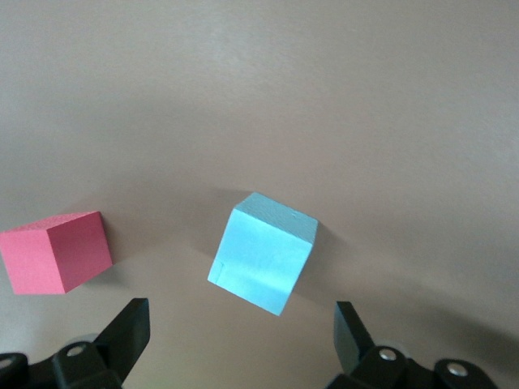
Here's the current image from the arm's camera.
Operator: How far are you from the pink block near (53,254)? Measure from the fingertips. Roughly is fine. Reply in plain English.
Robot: Distance is 19 cm.
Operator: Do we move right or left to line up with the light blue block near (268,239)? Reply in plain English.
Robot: I'd say right.
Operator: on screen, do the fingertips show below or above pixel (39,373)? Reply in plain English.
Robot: The fingertips appear above pixel (39,373) in the image.
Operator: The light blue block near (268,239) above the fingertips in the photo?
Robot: Yes.
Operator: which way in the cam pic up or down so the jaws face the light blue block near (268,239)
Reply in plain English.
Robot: Up in the wrist-cam view.
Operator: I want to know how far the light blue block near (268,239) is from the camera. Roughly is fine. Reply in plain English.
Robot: It's about 21 cm away.
